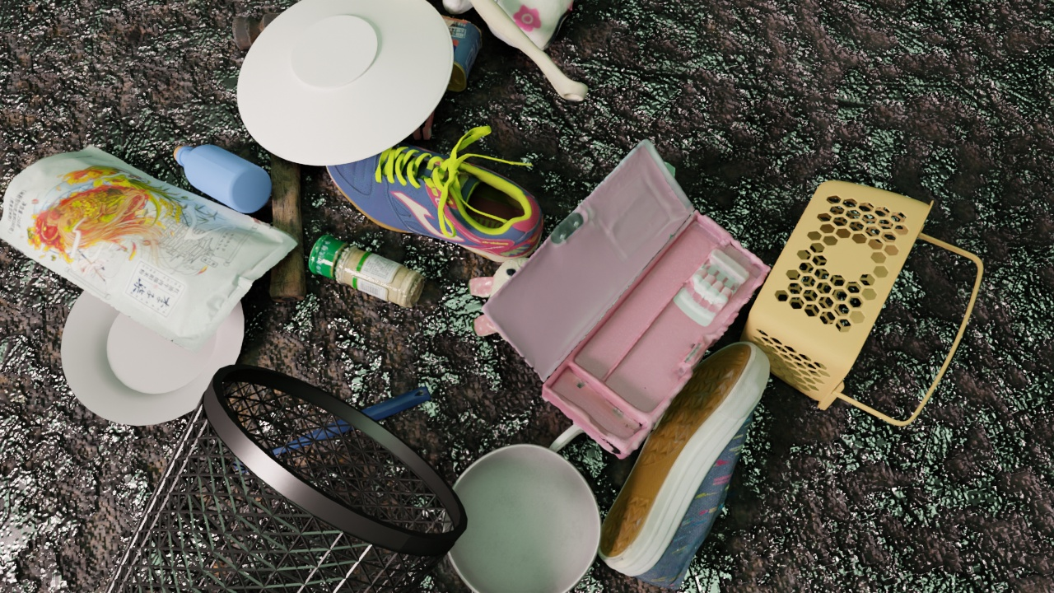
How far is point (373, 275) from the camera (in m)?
0.719
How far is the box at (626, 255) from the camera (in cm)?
75.1
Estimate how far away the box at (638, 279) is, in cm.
65.1
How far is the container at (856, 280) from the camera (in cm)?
68.5
